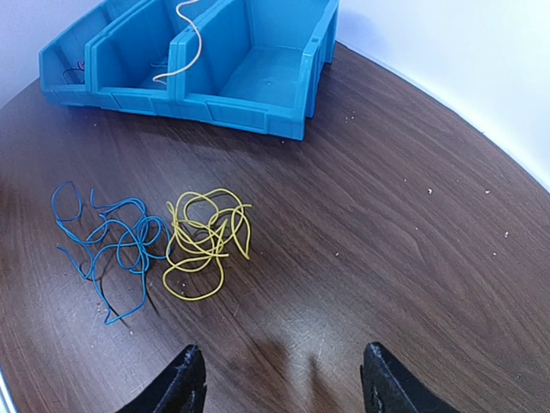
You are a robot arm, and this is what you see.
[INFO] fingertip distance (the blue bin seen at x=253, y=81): 15.3 inches
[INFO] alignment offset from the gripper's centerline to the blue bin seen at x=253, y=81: left by 1.6 inches, up by 3.6 inches
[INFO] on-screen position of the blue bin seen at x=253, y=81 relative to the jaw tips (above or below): above
